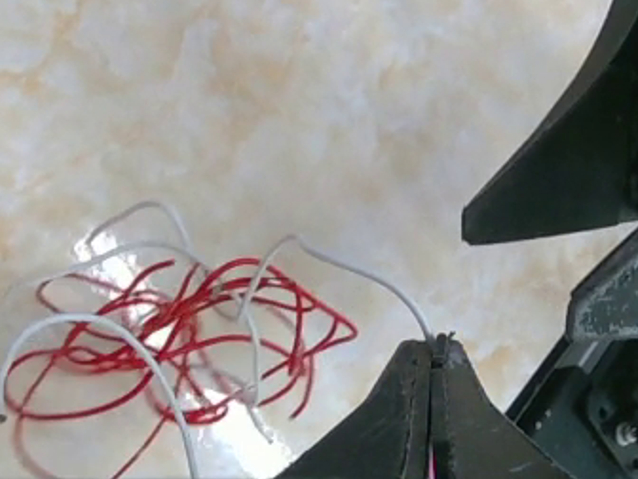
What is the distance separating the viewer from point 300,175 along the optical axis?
34.5cm

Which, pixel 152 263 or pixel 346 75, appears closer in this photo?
pixel 152 263

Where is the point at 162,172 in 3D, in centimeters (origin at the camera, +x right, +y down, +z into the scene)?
(-6.2, -2.7, 31.2)

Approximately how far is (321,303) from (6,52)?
15.7cm

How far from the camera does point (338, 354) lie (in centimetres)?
33.6

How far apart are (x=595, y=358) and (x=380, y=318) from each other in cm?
15.2

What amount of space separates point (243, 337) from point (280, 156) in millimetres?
83

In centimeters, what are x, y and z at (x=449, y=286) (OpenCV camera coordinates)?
(6.7, 2.4, 37.7)

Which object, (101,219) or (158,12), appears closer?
(101,219)

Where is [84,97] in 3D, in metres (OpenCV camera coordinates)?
(-0.089, -0.054, 0.302)

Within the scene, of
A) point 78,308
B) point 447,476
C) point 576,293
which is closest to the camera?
point 447,476

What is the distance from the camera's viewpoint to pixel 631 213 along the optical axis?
0.27 meters

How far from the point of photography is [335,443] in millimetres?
92

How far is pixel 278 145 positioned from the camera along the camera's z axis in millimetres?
342

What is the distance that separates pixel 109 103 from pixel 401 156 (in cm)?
14.3

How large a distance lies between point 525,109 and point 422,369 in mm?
344

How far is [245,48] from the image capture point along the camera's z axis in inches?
13.53

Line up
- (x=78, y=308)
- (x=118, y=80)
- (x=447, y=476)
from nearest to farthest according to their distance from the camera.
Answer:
1. (x=447, y=476)
2. (x=78, y=308)
3. (x=118, y=80)

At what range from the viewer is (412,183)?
378 mm

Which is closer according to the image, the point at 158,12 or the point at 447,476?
the point at 447,476

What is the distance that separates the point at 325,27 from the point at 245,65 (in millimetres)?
52

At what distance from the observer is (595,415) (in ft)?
1.31

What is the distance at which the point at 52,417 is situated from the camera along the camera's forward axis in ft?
0.90
